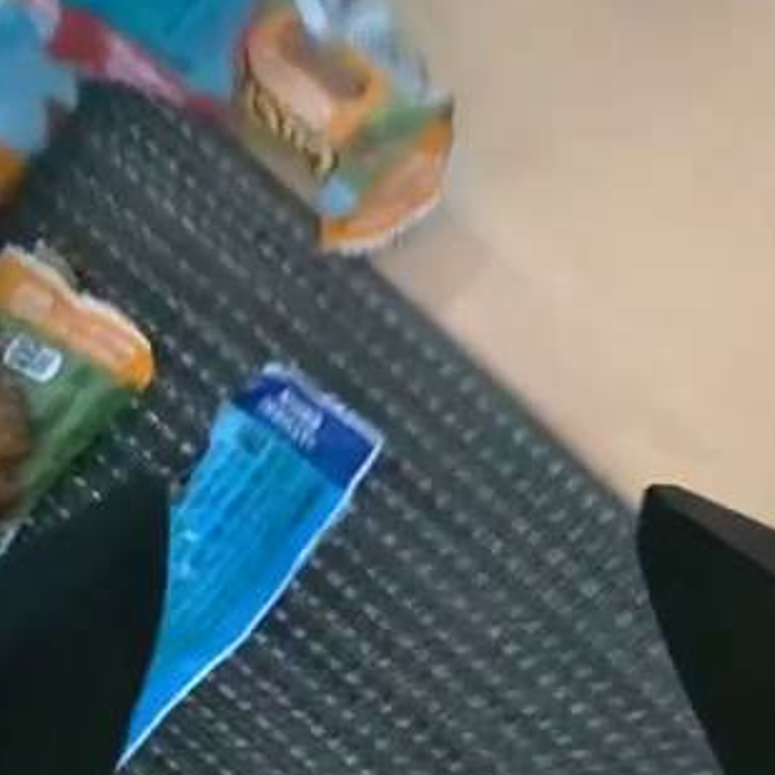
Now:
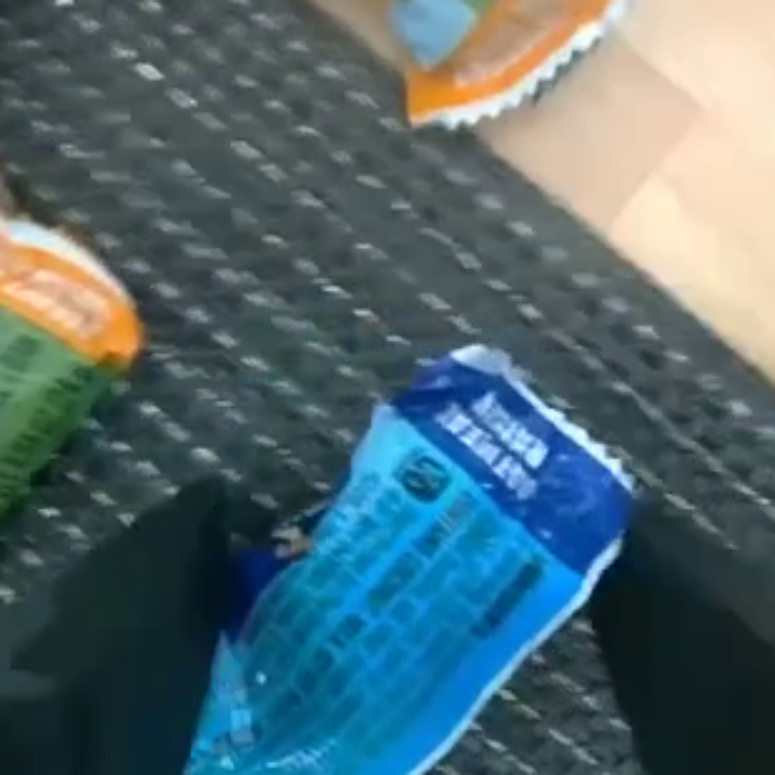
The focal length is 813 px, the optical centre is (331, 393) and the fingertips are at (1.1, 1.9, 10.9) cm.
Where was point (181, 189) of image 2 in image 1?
[183, 280]
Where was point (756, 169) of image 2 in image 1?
[524, 290]
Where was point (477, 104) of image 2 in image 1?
[359, 241]
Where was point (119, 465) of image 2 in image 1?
[128, 452]
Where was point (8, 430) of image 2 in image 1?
[70, 423]
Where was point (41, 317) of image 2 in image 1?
[92, 354]
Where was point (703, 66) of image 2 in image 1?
[497, 233]
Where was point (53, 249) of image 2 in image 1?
[102, 313]
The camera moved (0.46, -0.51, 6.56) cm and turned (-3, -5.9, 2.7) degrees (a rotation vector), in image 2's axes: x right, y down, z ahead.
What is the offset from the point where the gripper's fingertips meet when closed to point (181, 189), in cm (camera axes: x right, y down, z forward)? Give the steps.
Same point in image 1: (183, 280)
Lens distortion: small
Without the rotation = (183, 280) rotated by (3, 5.9, -2.7) degrees = (261, 243)
Disparity in x = 261 - 181 = 80 px
Pixels from centre = 261 - 331 = -70 px
Depth = (focal length * move right - pixels from centre * move ahead) / disparity = (813 * 0.46 - (-70) * 6.56) / 80 = (373.98 - (-459.2)) / 80 = 833.18 / 80 = 10.4 cm
Right of the camera = (x - centre x) * depth / focal length = (181 - 331) * 10.4 / 813 = -1.9 cm
Down from the camera = (y - centre y) * depth / focal length = (189 - 393) * 10.4 / 813 = -2.6 cm
Offset = (right, down, depth) - fingertips = (-1.9, -2.6, 10.4) - (1.1, 1.9, 10.9) = (-3.0, -4.5, -0.5) cm
If I closed now, would that point be between the fingertips? no
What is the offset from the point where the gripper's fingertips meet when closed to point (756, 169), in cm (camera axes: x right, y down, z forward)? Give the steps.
Same point in image 1: (524, 290)
Lens distortion: small
Without the rotation = (524, 290) rotated by (3, 5.9, -2.7) degrees = (611, 231)
Disparity in x = 611 - 756 = -145 px
Pixels from centre = 611 - 331 = 280 px
Depth = (focal length * move right - pixels from centre * move ahead) / disparity = (813 * 0.46 - 280 * 6.56) / (-145) = (373.98 - 1836.8) / (-145) = -1462.82 / (-145) = 10.1 cm
Right of the camera = (x - centre x) * depth / focal length = (756 - 331) * 10.1 / 813 = 5.3 cm
Down from the camera = (y - centre y) * depth / focal length = (169 - 393) * 10.1 / 813 = -2.8 cm
Offset = (right, down, depth) - fingertips = (5.3, -2.8, 10.1) - (1.1, 1.9, 10.9) = (4.2, -4.7, -0.8) cm
If I closed now, would that point be between the fingertips? no
